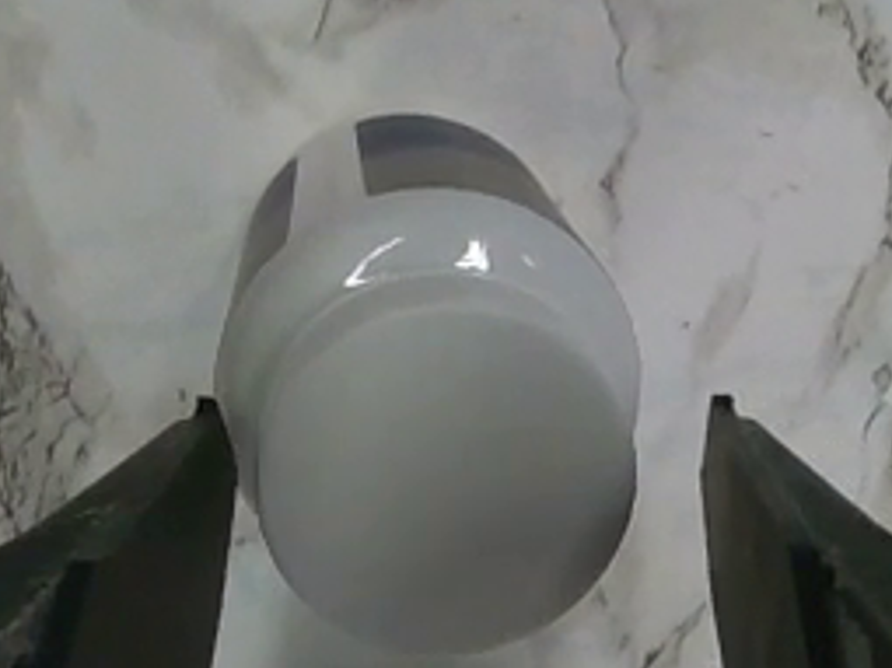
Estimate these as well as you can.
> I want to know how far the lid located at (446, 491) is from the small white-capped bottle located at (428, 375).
0.012 metres
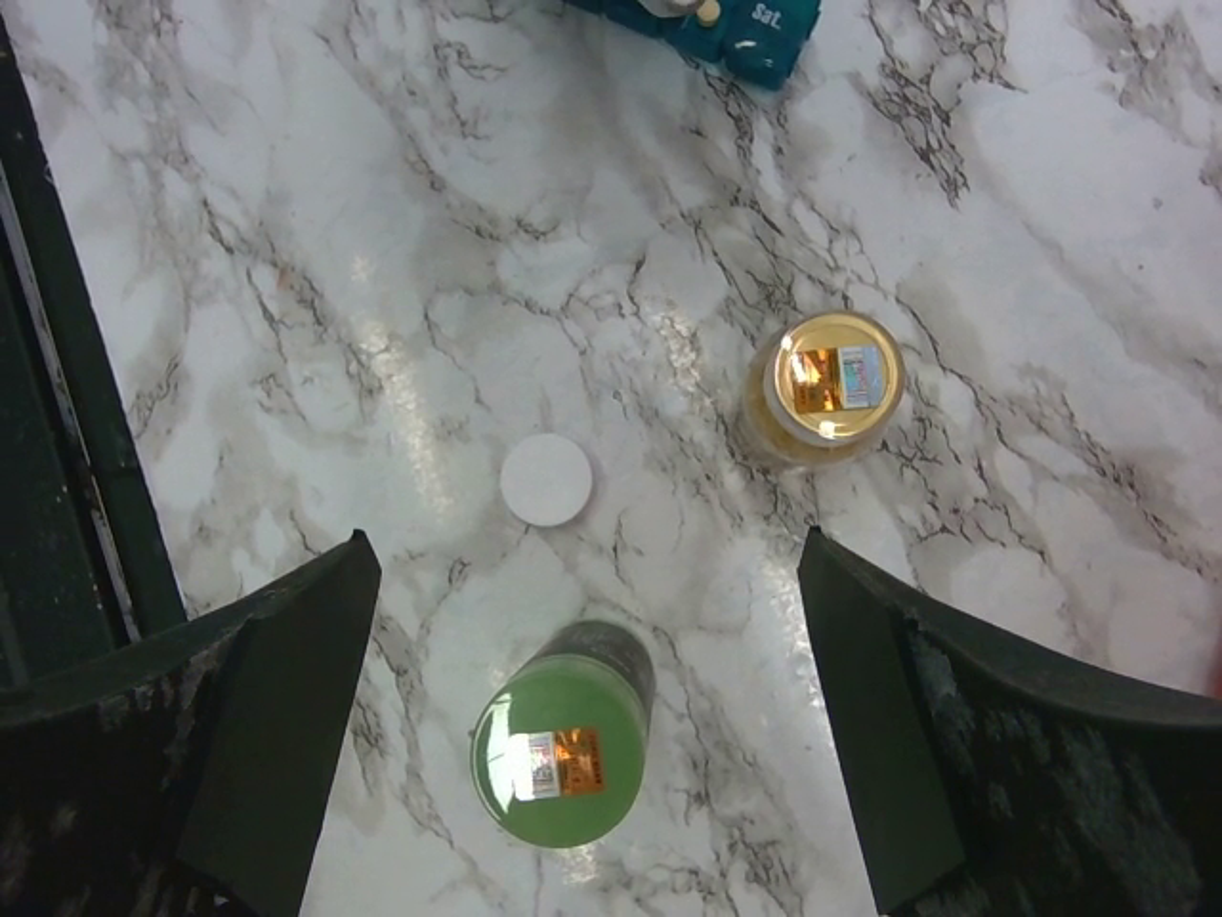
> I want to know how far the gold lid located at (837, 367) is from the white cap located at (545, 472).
0.135 metres
